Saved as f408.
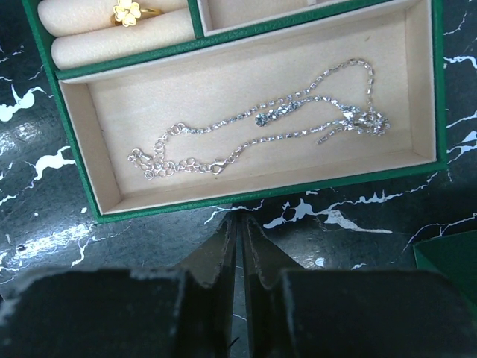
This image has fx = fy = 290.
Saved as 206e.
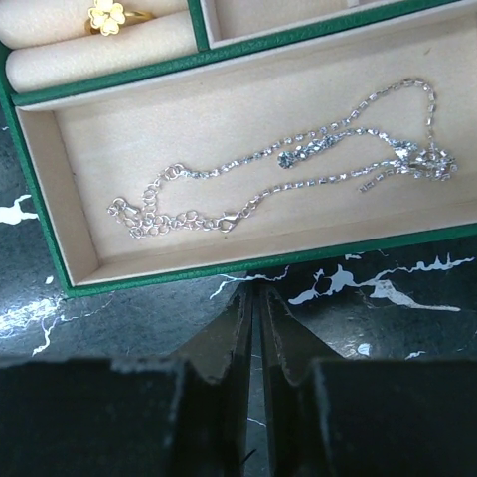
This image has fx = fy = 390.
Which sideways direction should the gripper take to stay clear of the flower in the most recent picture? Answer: right
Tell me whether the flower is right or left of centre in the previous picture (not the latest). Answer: left
